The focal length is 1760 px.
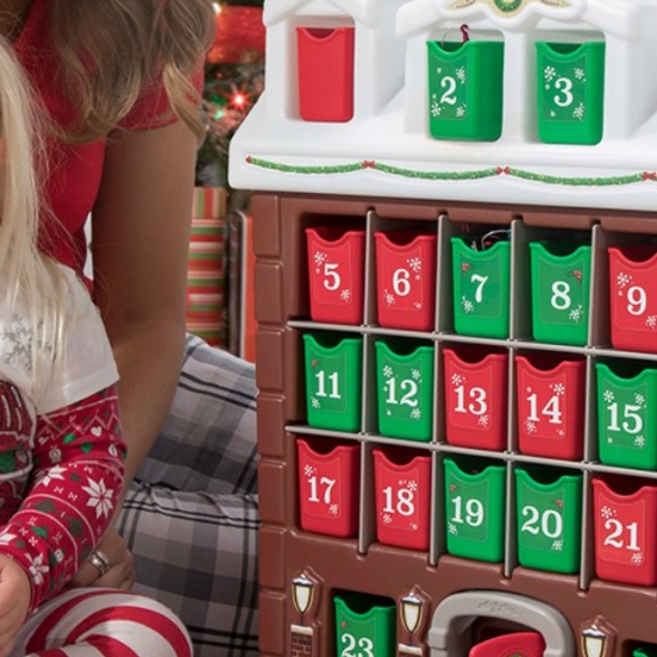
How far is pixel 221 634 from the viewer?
1433 mm

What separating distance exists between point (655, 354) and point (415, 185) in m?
0.20

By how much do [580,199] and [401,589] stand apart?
31 centimetres

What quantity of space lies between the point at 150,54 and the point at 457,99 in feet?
1.30

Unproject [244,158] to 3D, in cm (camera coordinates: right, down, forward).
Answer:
(-6, -12, 124)

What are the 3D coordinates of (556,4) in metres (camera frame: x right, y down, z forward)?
(0.14, -0.21, 1.11)

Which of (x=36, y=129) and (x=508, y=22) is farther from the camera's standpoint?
(x=36, y=129)

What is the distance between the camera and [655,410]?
1.11 meters

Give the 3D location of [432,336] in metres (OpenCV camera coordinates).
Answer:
(0.07, 0.01, 1.18)

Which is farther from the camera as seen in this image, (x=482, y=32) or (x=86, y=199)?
(x=86, y=199)

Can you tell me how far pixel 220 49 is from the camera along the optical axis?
292cm

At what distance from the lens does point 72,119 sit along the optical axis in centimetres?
144

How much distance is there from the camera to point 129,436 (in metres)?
1.50

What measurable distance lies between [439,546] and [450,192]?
0.24 meters

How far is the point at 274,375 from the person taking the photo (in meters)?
1.25

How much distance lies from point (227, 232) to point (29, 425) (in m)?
1.83

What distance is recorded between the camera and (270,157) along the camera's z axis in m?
1.23

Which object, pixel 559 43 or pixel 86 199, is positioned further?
pixel 86 199

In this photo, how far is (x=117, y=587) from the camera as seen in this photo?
135 cm

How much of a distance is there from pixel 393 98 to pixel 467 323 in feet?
0.56

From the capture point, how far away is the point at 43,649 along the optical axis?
4.18ft
